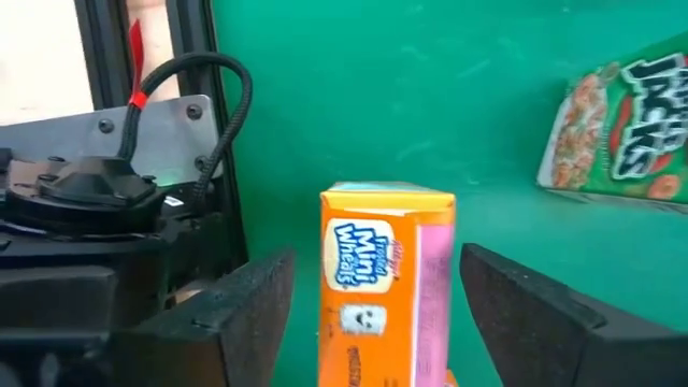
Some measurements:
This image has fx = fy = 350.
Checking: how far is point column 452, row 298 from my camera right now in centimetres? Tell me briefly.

I'd say 23.3 cm.

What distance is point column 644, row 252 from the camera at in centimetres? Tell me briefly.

Roughly 23.4 cm.

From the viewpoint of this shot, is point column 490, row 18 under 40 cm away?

yes

